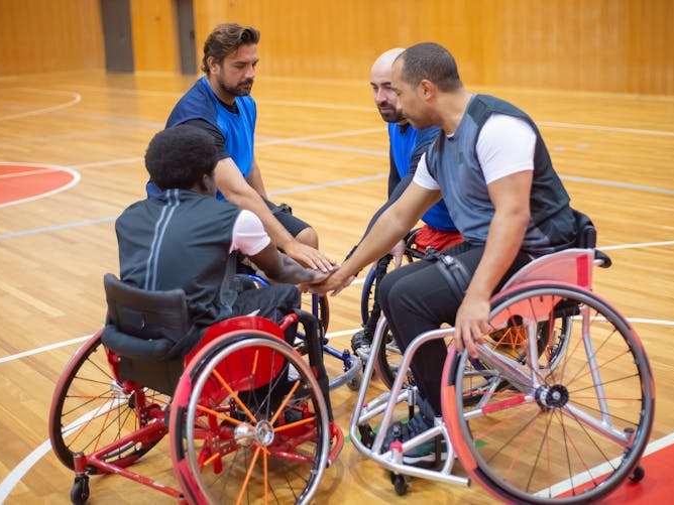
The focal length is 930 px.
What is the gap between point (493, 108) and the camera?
2421mm

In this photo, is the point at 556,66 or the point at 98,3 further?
the point at 98,3

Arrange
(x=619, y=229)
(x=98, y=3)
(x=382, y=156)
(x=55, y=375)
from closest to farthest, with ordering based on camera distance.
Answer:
(x=55, y=375), (x=619, y=229), (x=382, y=156), (x=98, y=3)

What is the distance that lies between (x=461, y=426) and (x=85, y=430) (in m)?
1.39

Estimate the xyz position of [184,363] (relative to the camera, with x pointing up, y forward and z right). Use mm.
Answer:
(-279, 2327, -384)

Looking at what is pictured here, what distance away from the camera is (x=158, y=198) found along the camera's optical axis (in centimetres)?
248

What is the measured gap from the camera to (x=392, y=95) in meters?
3.22

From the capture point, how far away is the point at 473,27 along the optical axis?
13296mm

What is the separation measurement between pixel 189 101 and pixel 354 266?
3.38 feet

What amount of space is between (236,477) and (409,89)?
48.3 inches

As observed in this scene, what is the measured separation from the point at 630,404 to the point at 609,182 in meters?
3.75

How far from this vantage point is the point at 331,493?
8.51ft

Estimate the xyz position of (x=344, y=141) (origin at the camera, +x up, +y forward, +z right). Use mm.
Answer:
(1097, 9148, 75)

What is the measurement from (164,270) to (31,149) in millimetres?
7532

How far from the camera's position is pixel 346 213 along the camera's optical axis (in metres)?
6.02

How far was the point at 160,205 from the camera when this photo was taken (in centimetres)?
245

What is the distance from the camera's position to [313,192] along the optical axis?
22.2 feet

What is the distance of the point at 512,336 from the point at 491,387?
0.22 m

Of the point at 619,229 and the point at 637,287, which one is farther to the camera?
the point at 619,229

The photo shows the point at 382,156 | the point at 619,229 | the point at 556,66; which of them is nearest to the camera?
the point at 619,229

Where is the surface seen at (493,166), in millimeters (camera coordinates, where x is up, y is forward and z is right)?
(219, 2354, 400)

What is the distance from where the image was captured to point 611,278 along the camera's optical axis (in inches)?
173

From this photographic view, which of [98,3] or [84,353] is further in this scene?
[98,3]
